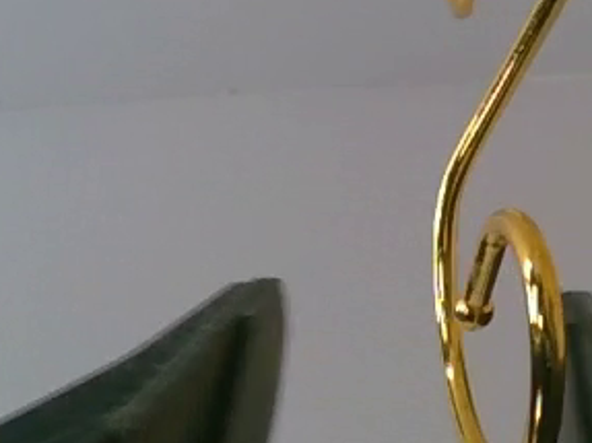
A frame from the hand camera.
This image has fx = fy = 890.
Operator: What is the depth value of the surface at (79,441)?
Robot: Around 9.1cm
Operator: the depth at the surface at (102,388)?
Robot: Around 10.7cm
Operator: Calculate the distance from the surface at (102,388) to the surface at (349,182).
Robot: Around 45.8cm
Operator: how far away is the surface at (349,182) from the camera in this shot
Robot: Around 56.0cm
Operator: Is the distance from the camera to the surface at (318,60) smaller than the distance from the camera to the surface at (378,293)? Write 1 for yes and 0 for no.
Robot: 0
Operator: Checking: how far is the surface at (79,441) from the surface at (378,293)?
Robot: Around 40.4cm
